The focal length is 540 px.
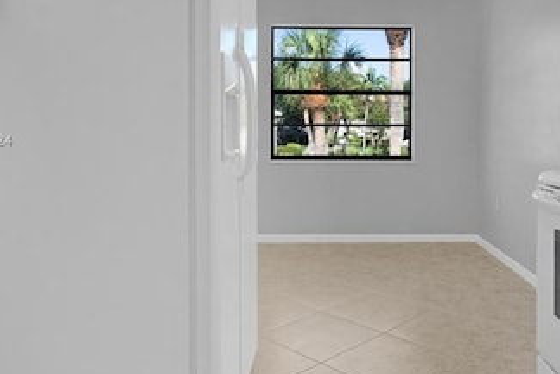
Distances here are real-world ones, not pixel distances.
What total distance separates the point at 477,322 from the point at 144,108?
2346 mm

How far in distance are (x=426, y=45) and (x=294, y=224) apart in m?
2.20

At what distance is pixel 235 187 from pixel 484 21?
155 inches

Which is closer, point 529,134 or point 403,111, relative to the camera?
point 529,134

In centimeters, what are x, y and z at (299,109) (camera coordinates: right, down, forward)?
(21, -78, 544)

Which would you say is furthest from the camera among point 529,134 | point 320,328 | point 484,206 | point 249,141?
point 484,206

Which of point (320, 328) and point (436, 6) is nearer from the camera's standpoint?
point (320, 328)

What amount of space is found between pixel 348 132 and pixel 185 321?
13.3 ft

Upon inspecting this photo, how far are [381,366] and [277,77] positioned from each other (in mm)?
3465

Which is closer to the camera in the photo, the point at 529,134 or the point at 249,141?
the point at 249,141

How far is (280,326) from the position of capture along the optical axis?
3142mm

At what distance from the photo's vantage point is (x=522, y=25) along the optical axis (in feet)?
12.8

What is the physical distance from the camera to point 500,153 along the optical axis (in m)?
4.53

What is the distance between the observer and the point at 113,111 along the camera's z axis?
157 centimetres

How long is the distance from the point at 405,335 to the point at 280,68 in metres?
3.22

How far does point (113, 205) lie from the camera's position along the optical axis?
1597 mm

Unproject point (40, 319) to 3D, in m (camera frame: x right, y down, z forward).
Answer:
(-0.66, 0.36, 1.64)

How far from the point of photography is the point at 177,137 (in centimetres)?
157

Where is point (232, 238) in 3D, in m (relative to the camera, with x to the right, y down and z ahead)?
(-0.15, 0.17, 1.88)

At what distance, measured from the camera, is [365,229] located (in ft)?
17.8

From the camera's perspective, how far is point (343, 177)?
5382mm

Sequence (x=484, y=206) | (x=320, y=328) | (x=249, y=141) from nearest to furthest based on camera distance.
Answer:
(x=249, y=141), (x=320, y=328), (x=484, y=206)

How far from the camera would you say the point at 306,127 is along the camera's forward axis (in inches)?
215
